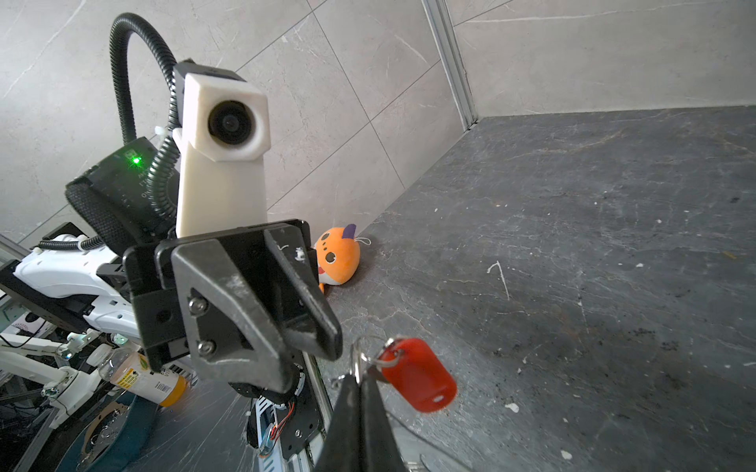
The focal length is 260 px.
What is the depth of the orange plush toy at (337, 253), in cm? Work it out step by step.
True size ~ 11.1 cm
Edges: (333, 228), (342, 283)
Size in the image = sqrt((342 - 333)**2 + (283 - 228)**2) = 56 px
Depth = focal length * true size / size in the image = 260 * 11.1 / 56 = 51.5 cm
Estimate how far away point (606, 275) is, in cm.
32.3
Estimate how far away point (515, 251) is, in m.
0.412
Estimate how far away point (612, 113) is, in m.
0.496
